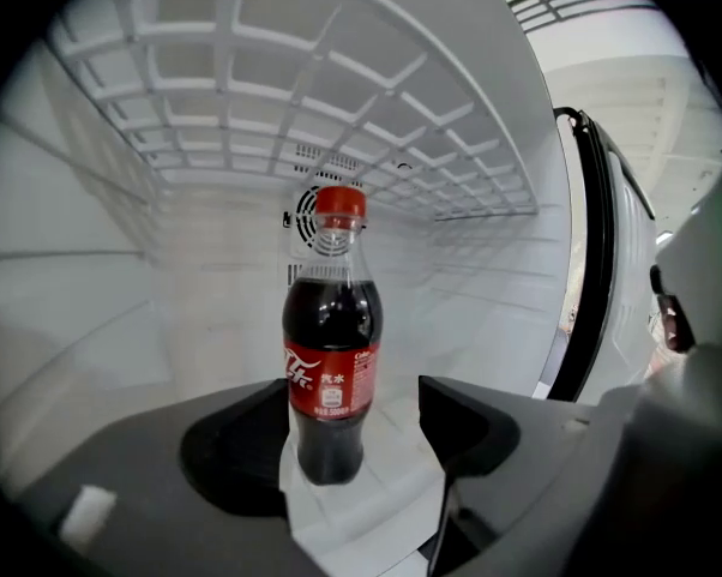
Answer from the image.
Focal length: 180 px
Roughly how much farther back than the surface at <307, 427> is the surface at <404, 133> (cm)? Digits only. 12.2
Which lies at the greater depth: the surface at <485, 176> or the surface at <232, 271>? surface at <232, 271>
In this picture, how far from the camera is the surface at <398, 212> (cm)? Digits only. 24.7
